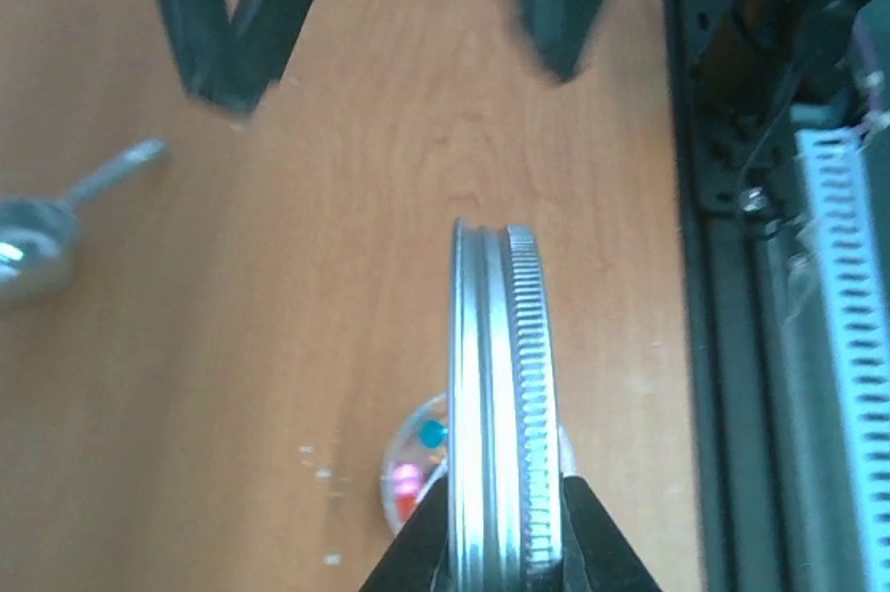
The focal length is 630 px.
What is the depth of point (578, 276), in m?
0.376
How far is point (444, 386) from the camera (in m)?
0.343
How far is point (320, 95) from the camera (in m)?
0.406
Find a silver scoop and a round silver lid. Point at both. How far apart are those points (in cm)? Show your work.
Silver scoop: at (40, 231), depth ~ 32.3 cm
Round silver lid: at (503, 423), depth ~ 7.3 cm
Offset across the image ~ 24.7 cm
Depth offset = 32.3 - 7.3 = 25.0 cm
Distance = sqrt(offset across the image**2 + depth offset**2) = sqrt(24.7**2 + 25.0**2) = 35.1 cm
